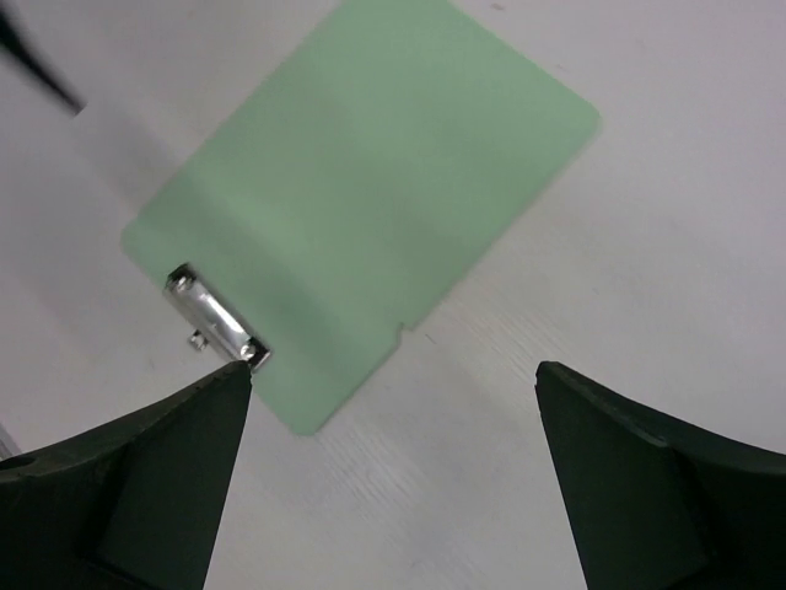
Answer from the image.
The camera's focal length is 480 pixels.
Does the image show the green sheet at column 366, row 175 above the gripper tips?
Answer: Yes
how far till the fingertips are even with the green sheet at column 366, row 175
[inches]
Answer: 8.6 inches
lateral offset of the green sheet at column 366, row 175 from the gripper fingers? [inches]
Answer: Left by 0.8 inches
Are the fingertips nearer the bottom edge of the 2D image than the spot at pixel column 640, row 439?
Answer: No
